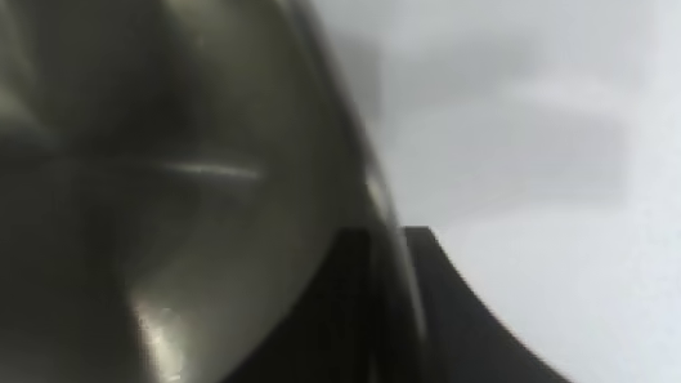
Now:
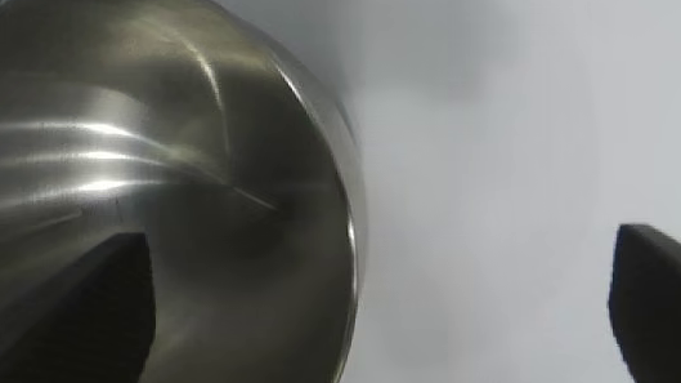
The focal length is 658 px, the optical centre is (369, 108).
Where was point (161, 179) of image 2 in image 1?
out of view
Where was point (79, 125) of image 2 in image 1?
out of view
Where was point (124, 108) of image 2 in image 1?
out of view
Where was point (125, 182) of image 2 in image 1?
out of view
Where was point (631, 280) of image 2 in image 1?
on the gripper
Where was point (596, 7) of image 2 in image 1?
out of view
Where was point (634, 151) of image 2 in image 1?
out of view
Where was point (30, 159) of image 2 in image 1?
out of view
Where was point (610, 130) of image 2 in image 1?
out of view
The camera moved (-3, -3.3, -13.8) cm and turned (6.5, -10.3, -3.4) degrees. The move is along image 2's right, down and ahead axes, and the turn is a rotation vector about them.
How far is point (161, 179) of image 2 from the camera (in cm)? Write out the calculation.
Match in image 1: out of view, so can't triangulate
Depth: about 32.9 cm
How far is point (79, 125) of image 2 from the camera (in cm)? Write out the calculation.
Match in image 1: out of view, so can't triangulate
Depth: about 30.4 cm
